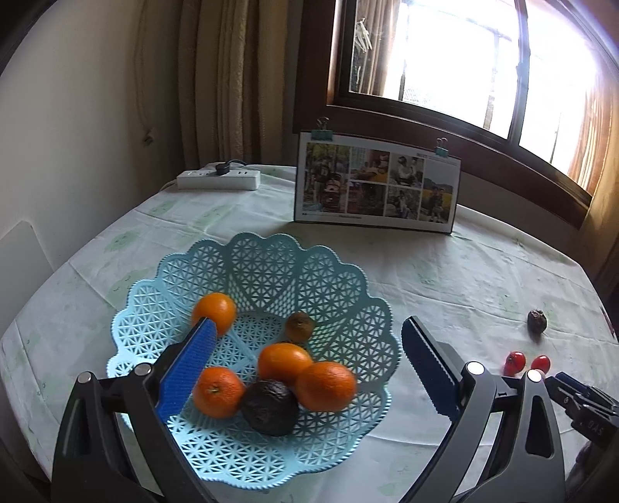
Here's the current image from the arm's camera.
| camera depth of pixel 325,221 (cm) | 37.5 |
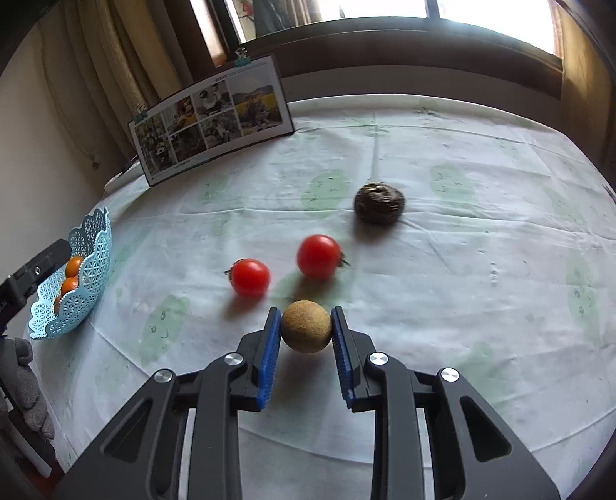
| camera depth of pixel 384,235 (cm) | 16.9 |
